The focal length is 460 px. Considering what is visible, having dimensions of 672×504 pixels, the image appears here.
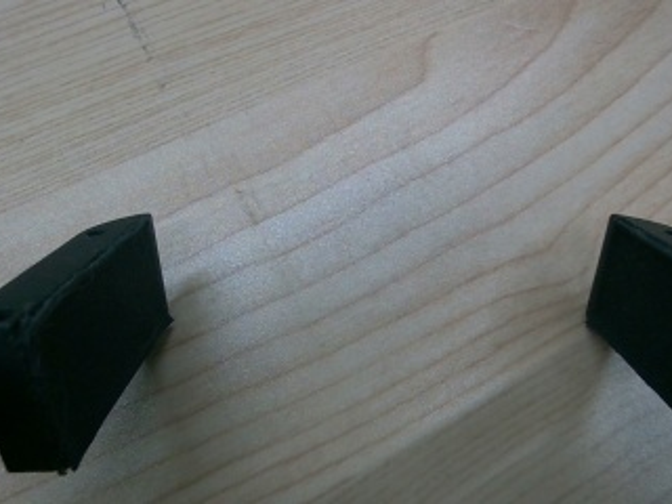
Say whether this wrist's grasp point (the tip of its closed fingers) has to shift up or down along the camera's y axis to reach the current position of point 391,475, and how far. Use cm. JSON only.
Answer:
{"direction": "down", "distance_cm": 3.6}

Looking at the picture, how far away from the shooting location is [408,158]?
11.1cm

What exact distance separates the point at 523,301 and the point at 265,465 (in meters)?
0.063

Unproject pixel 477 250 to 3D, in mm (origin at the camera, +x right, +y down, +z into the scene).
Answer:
(32, 0, 102)

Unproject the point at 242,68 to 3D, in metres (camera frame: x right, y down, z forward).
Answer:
(-0.025, -0.049, 0.121)

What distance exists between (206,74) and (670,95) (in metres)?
0.124

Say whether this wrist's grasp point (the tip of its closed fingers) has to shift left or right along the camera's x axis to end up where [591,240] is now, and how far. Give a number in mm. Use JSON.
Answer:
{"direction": "right", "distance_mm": 45}

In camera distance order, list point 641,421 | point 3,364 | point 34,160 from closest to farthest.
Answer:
point 3,364, point 641,421, point 34,160

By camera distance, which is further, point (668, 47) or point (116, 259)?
point (668, 47)

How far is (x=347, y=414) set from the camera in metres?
0.089

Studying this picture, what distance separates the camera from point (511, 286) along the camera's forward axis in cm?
9.9

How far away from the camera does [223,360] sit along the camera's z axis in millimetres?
93

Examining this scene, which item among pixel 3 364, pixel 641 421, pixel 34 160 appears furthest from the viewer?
pixel 34 160

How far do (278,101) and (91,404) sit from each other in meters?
0.082

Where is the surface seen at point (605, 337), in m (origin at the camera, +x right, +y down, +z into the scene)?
(0.053, 0.017, 0.088)

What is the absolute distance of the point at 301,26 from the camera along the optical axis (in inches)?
5.00

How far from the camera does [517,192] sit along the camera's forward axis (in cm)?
10.7

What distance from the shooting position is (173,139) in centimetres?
11.3

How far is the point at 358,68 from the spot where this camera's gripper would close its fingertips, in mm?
57

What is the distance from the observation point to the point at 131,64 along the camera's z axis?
4.79 inches

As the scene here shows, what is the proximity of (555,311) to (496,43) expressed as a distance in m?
0.077

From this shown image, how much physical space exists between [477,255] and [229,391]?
0.198 feet

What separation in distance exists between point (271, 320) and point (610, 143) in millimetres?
94

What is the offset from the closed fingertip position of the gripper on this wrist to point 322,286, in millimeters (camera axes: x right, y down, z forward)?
(-17, 1, -13)

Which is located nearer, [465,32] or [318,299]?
[318,299]

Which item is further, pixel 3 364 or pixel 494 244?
pixel 494 244

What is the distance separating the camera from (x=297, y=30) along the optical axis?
0.415 ft
